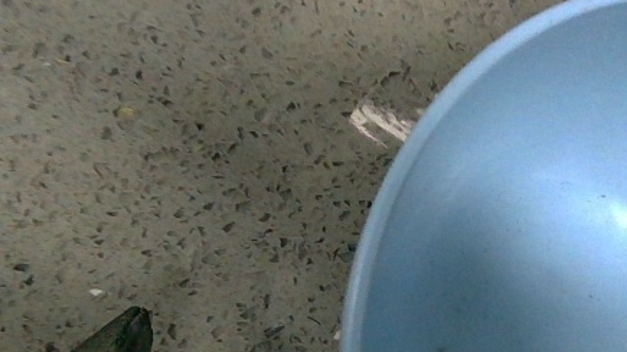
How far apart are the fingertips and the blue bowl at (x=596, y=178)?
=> roughly 0.072 m
